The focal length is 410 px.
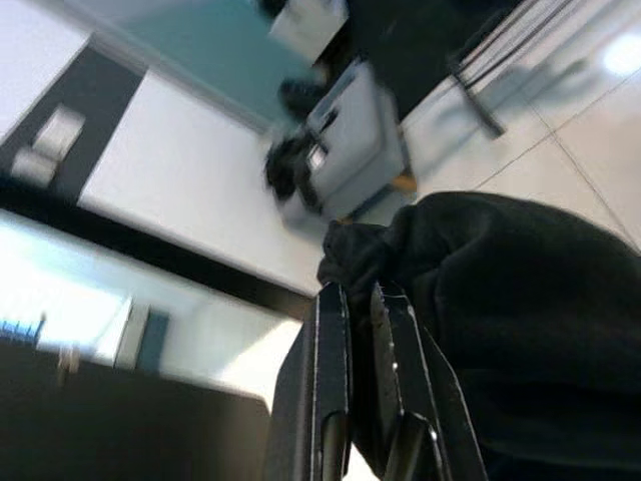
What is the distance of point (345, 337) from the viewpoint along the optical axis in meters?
0.082

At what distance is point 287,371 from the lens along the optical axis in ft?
0.268

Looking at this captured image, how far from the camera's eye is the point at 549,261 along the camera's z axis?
0.341 ft

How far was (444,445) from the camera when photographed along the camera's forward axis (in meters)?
0.063

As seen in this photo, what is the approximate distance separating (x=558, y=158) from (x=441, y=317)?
109.3 cm

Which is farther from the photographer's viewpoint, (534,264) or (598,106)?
(598,106)

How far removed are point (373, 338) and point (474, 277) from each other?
3.1cm

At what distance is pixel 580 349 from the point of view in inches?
3.68

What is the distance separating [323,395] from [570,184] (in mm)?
1079

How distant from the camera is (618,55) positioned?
1.012 metres

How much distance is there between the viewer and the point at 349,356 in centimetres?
7.8

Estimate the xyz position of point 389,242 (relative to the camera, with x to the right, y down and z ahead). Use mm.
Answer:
(18, 1, 112)

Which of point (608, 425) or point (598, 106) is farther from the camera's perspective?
point (598, 106)

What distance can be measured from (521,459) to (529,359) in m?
0.022

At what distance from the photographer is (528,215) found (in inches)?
4.39

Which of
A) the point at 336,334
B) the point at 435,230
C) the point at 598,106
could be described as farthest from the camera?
the point at 598,106

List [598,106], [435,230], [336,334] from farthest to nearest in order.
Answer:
[598,106]
[435,230]
[336,334]

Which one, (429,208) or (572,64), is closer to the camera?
(429,208)

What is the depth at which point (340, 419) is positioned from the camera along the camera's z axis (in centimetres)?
6.8

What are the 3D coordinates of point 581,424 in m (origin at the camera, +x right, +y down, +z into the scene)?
(0.058, 0.042, 0.092)

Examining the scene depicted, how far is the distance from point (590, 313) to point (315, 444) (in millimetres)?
76

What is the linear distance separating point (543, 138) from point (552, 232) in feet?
3.695

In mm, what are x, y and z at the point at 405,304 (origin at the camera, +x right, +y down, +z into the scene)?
(17, 14, 87)
